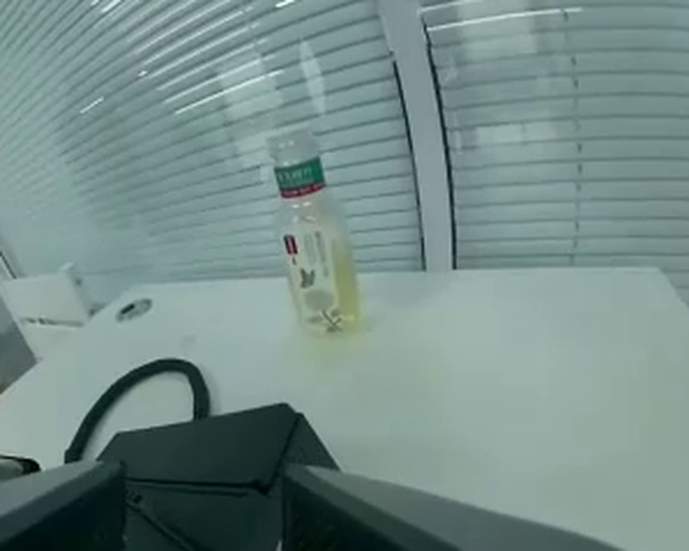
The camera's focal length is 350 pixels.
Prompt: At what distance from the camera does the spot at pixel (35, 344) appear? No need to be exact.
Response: The camera is 64 cm from the spot at pixel (35, 344).

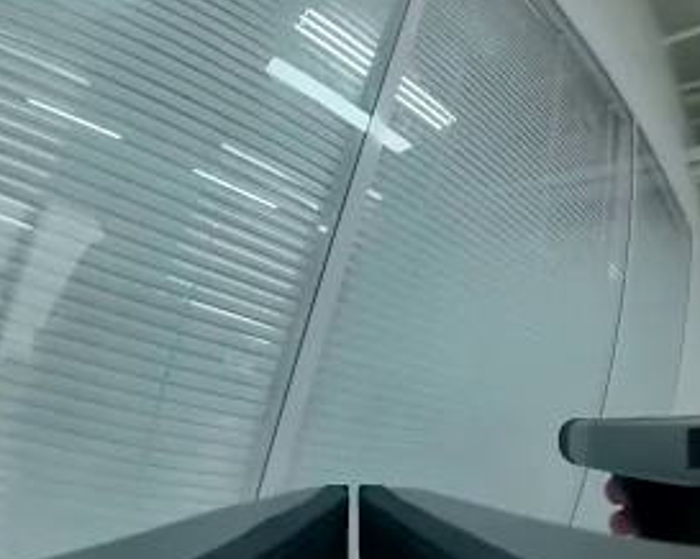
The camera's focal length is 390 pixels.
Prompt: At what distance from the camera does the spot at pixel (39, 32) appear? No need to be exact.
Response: The camera is 36 cm from the spot at pixel (39, 32).

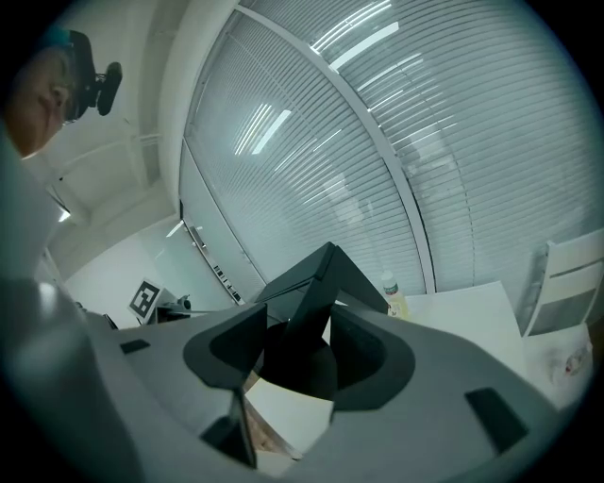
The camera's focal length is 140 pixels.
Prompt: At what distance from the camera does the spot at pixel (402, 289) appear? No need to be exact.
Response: The camera is 50 cm from the spot at pixel (402, 289).

